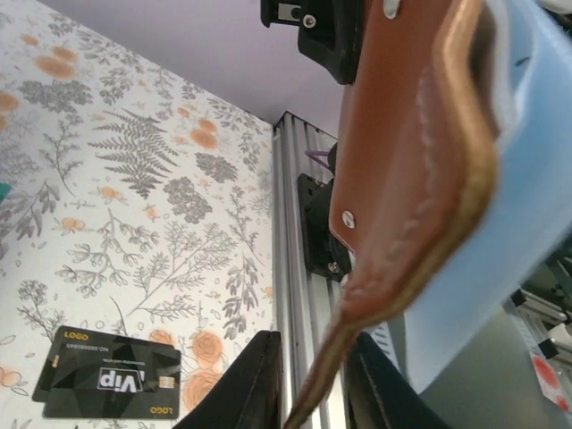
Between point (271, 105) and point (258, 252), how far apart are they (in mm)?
408

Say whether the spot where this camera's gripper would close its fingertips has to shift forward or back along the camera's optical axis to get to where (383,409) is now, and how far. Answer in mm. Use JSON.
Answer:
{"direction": "back", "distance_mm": 37}

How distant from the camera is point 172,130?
53.0 cm

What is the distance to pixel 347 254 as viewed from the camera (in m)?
0.515

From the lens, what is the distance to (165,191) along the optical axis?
0.441 m

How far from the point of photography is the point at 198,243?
0.415m

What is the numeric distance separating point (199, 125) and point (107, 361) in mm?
375

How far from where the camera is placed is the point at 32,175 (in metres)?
0.362

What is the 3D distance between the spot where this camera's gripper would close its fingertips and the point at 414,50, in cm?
8.0

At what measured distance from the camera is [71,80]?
48.6 cm

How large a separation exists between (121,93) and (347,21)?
46.7cm

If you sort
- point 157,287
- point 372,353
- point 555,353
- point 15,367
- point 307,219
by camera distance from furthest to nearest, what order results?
point 555,353 → point 307,219 → point 157,287 → point 15,367 → point 372,353

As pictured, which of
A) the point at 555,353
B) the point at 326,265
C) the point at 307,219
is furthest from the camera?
the point at 555,353

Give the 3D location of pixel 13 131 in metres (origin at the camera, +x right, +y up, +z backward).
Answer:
(-0.263, 0.080, -0.386)

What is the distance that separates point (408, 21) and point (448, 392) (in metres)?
0.476

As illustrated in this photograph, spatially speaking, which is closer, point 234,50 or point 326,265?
point 326,265

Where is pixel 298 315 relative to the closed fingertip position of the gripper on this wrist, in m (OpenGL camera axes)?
(0.006, -0.075, -0.323)

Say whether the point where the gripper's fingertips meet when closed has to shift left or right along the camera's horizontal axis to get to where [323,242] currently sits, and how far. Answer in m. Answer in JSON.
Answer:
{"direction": "right", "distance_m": 0.043}

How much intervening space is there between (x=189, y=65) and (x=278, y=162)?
257mm

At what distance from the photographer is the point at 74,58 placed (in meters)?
0.523

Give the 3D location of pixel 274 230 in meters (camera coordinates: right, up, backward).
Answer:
(-0.014, -0.020, -0.500)

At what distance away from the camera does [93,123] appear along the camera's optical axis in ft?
1.487

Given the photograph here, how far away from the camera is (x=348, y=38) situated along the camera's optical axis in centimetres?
13.6

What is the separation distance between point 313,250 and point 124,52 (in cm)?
42.2

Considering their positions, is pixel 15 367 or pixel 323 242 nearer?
pixel 15 367

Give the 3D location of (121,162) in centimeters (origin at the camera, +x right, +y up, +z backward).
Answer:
(-18.1, 5.8, -43.7)

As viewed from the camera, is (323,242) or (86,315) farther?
(323,242)
